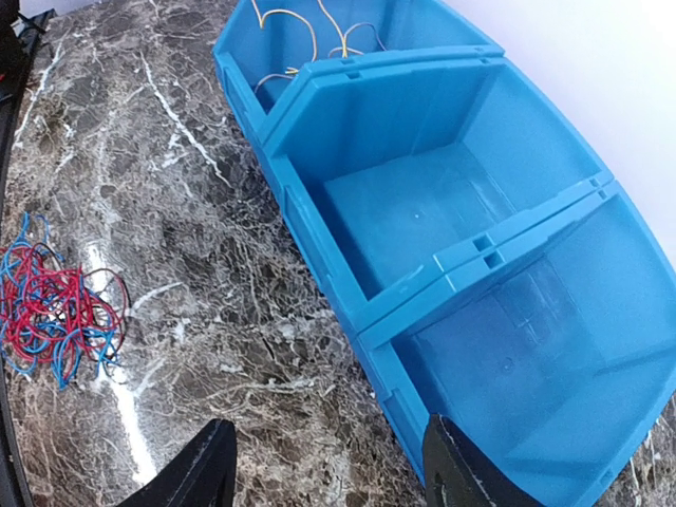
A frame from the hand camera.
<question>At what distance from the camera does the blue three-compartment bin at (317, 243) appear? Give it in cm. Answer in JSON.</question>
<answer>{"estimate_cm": 23.3}</answer>
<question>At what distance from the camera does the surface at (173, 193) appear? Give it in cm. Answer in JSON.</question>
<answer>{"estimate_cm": 29.8}</answer>
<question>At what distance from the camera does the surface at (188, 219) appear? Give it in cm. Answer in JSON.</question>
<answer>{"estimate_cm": 28.9}</answer>
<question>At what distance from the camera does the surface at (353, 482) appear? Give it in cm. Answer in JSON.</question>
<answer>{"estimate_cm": 21.5}</answer>
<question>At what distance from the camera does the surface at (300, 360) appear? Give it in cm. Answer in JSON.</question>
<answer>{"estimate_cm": 25.0}</answer>
